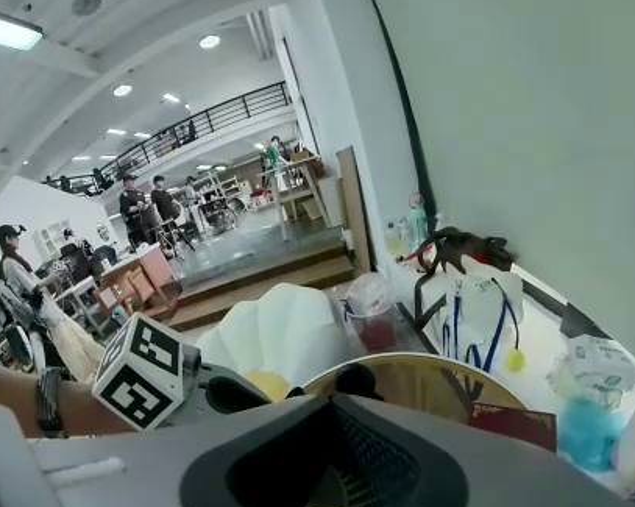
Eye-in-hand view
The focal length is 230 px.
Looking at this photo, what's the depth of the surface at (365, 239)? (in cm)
Around 169.1 centimetres.

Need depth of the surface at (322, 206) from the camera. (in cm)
Looks like 253.1 centimetres.

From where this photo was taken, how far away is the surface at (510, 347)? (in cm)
The depth is 45.8 centimetres.

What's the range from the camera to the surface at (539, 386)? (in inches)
The depth is 14.2 inches.

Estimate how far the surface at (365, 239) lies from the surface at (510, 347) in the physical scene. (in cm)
Close to 128.5 centimetres.

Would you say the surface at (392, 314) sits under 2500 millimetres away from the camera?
Yes.

